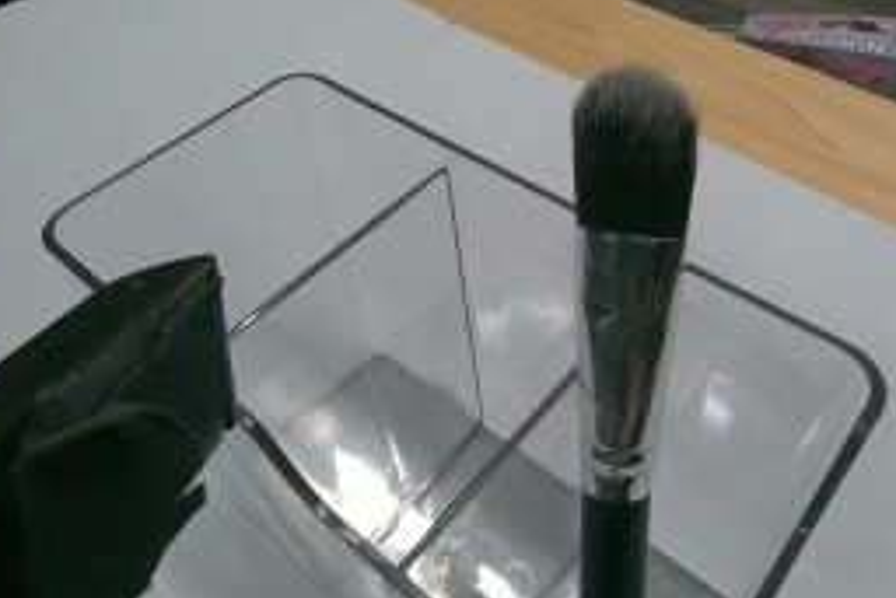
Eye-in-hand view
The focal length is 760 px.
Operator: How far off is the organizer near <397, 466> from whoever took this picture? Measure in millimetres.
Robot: ~201 mm.
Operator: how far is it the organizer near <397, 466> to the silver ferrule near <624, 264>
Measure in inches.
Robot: ~4.4 in.
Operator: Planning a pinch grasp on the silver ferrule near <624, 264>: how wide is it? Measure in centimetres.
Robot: ~1.4 cm.
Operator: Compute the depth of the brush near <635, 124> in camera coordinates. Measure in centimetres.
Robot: ~11.0 cm.
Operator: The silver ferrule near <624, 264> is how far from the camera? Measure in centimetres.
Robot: ~11.6 cm.
